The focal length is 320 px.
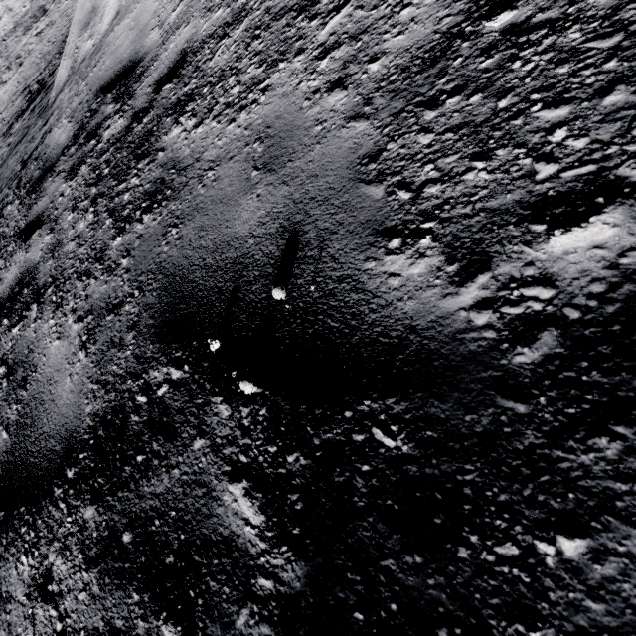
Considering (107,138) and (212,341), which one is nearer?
(212,341)

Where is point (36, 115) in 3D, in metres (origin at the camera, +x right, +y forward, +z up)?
(-10.67, 12.05, 7.66)

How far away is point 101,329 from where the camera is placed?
5.83ft

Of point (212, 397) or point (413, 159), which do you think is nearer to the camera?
point (413, 159)

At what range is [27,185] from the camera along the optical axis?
4.41 metres

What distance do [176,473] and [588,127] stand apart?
1.59 metres

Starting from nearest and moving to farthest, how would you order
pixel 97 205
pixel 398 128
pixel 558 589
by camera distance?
pixel 558 589 < pixel 398 128 < pixel 97 205

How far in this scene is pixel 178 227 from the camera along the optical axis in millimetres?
1729

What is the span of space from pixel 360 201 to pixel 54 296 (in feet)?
8.03

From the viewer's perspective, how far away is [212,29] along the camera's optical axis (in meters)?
2.42

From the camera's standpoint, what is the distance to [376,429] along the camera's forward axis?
0.81m

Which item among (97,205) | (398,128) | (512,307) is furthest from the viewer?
(97,205)

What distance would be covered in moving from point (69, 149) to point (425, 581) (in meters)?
5.13

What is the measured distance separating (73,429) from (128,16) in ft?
17.4

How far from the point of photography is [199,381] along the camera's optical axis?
1.22 metres

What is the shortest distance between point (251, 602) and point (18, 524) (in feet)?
4.84

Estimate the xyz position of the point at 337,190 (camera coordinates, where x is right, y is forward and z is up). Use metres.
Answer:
(0.07, 1.19, 0.48)

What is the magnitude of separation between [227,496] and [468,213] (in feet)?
3.58

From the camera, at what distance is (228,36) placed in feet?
7.28

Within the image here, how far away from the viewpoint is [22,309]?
2.63 meters

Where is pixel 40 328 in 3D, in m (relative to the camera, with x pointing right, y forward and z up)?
(-1.98, 2.27, -0.07)

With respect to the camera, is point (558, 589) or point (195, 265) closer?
point (558, 589)

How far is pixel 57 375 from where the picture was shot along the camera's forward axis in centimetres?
187
